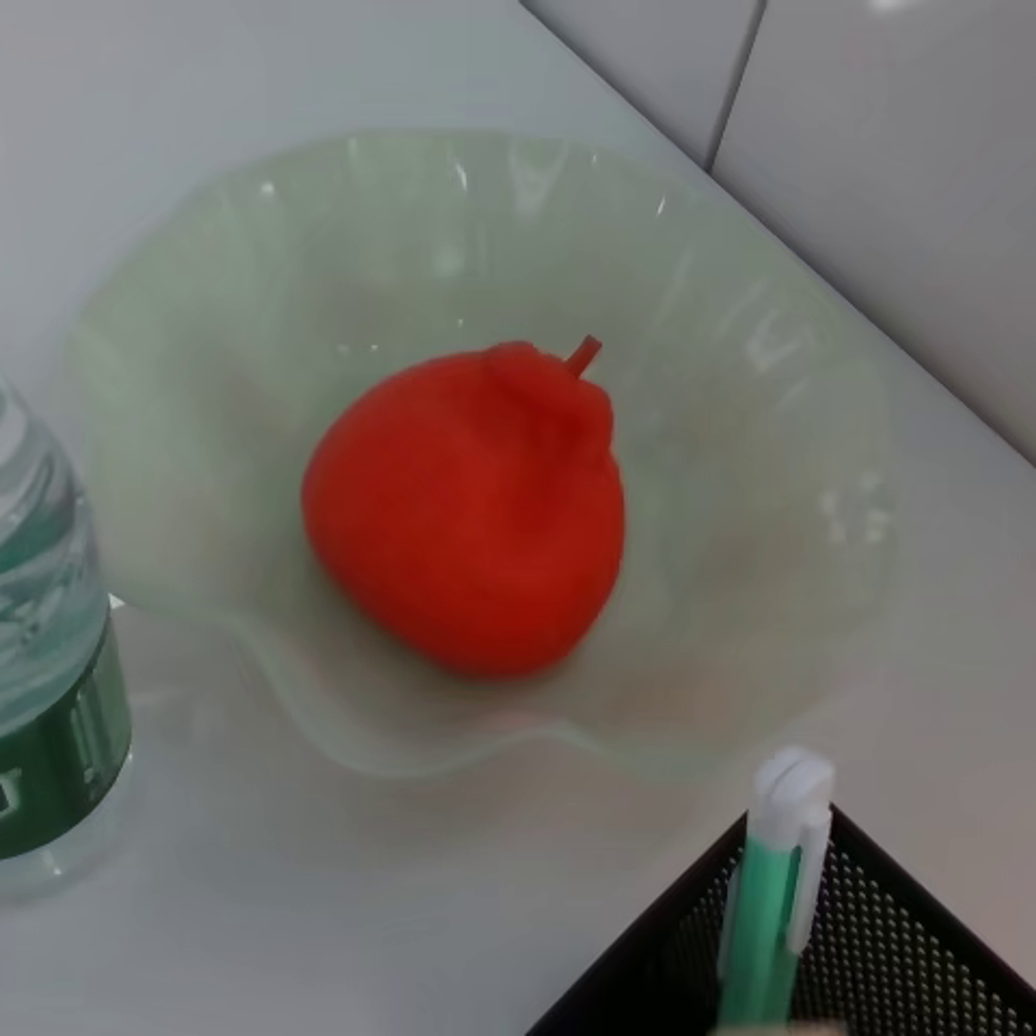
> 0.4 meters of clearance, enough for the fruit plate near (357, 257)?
Yes.
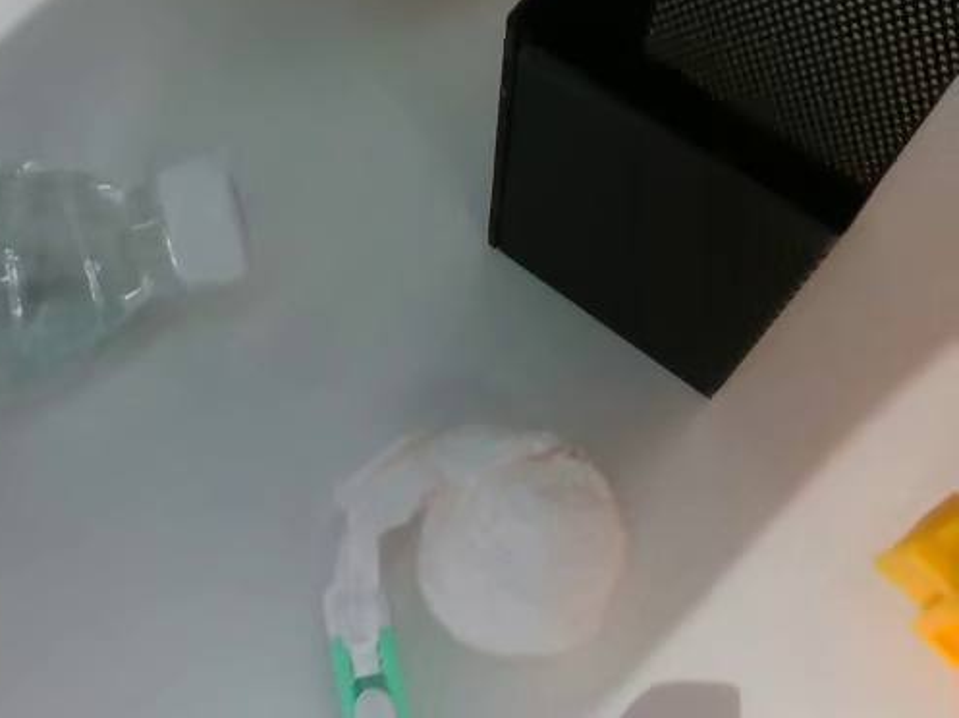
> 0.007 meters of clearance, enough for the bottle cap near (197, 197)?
No.
